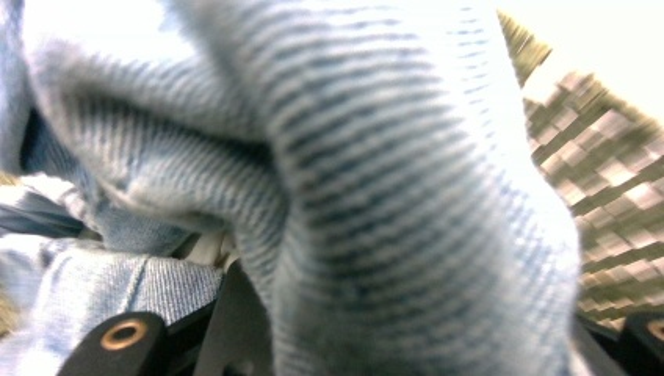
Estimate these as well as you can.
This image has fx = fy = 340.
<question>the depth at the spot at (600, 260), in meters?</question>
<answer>0.155 m</answer>
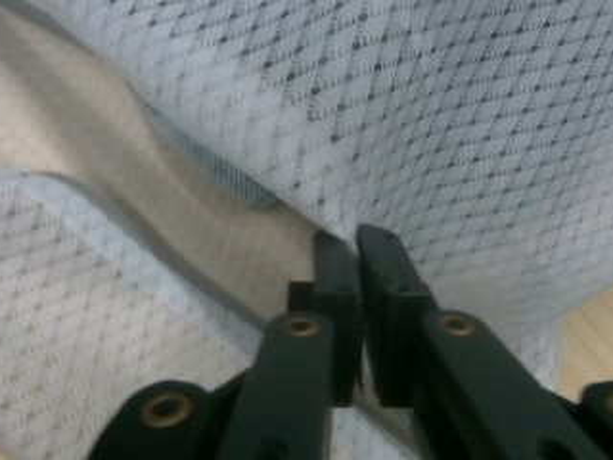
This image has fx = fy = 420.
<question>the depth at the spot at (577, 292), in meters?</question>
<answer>0.132 m</answer>
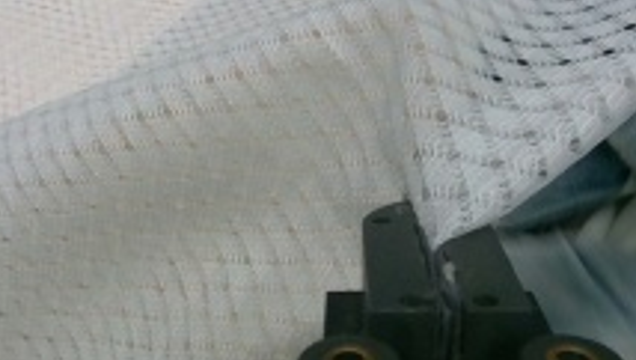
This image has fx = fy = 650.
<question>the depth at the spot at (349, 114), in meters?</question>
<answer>0.143 m</answer>
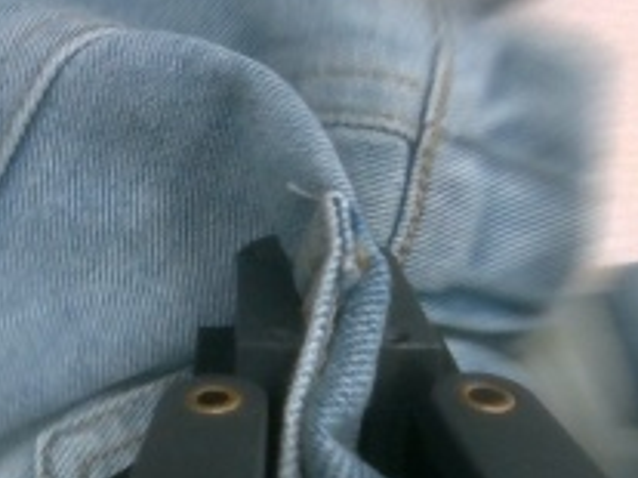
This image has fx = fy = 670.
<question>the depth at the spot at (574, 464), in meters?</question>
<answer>0.063 m</answer>
